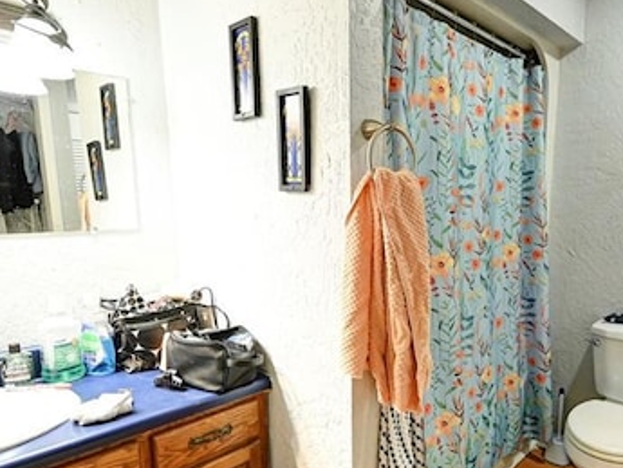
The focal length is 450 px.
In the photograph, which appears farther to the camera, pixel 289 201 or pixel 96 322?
pixel 96 322

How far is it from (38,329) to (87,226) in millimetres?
361

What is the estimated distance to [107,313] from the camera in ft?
5.30

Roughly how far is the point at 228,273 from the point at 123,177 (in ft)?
1.67

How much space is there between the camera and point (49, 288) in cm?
154

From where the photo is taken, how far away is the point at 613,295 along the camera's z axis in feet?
6.61

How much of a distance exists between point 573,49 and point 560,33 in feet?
0.77

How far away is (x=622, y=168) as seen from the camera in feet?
6.56

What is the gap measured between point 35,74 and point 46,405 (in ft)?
3.19

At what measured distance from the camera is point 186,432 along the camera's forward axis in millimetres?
1215

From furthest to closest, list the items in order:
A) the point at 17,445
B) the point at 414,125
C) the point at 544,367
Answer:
the point at 544,367 > the point at 414,125 > the point at 17,445

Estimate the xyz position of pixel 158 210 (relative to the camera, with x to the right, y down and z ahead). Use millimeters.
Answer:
(-556, -71, 1792)

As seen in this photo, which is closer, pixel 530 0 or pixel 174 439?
pixel 174 439

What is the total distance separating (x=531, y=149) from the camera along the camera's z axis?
2.04 m

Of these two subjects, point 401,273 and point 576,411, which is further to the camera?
point 576,411

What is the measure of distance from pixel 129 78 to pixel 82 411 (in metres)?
1.14

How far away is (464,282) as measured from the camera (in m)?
1.68

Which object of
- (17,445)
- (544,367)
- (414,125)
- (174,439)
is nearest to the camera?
(17,445)

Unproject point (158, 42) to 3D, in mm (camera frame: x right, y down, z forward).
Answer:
(-533, -670, 1807)

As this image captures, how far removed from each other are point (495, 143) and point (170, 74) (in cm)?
127

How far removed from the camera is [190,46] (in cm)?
168

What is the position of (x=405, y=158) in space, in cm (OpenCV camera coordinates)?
(30, -22, 142)

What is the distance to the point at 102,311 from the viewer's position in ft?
5.31
